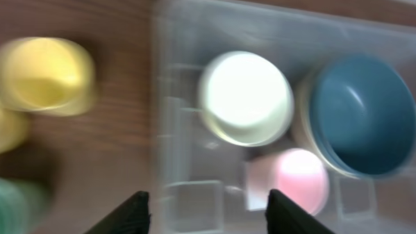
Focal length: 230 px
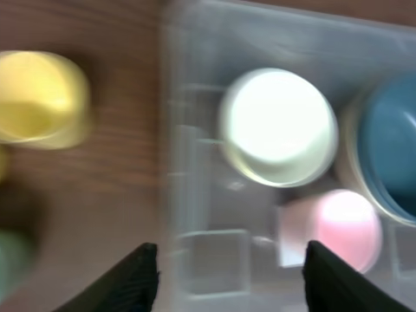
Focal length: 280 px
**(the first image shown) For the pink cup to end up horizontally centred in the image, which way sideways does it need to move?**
left

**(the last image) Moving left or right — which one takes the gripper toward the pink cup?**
right

